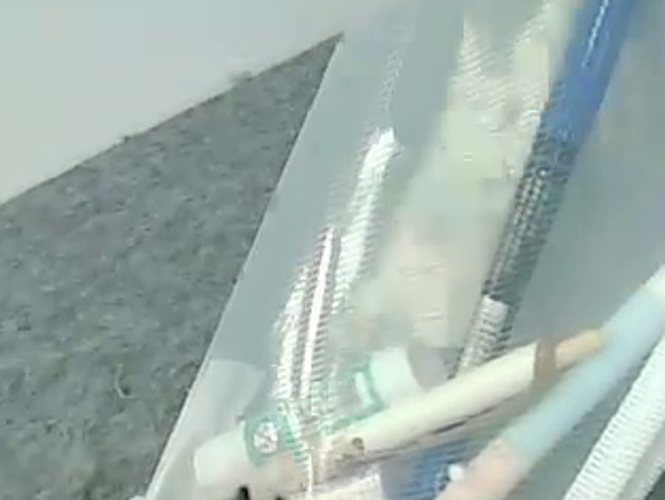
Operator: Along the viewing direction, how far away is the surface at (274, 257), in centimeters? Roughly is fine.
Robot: 37 cm
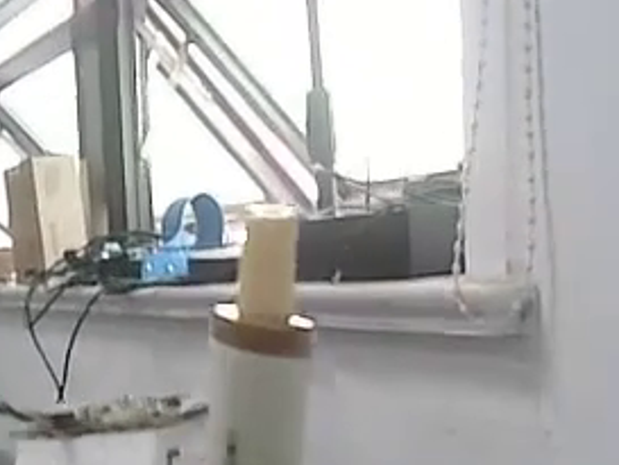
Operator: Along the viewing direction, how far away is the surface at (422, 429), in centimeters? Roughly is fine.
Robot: 72 cm
